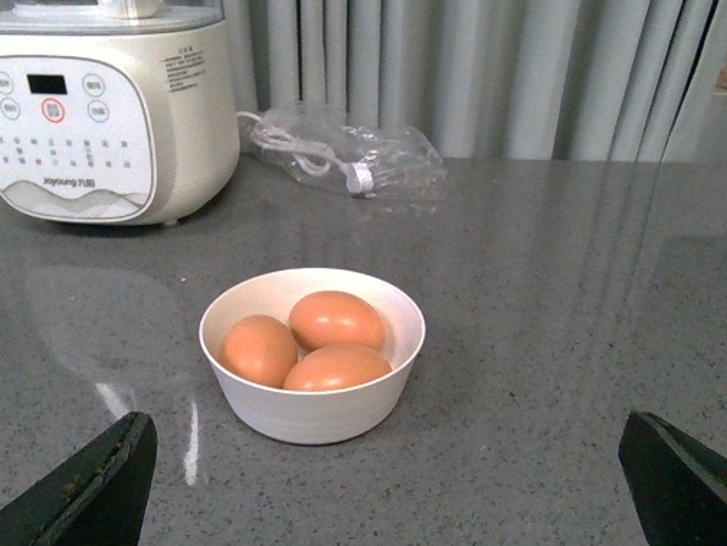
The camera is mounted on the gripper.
Prompt: Range to the round white bowl near 313,411, in cm?
Response: Depth: 25.9 centimetres.

Prompt: Looking at this photo, is pixel 219,32 farther from the camera than pixel 411,87? True or false?
Response: false

Prompt: Give me the depth of pixel 107,224. Give it in cm.
Response: Approximately 47.5 centimetres.

